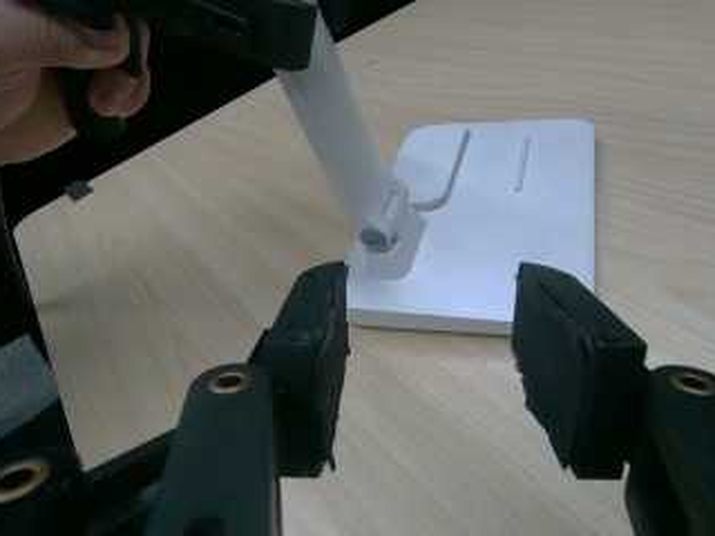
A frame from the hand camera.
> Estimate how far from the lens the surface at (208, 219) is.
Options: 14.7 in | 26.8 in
14.7 in
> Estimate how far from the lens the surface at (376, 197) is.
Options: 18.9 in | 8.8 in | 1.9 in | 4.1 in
8.8 in
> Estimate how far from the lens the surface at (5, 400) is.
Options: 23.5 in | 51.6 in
51.6 in
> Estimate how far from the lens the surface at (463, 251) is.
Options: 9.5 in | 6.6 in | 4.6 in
9.5 in
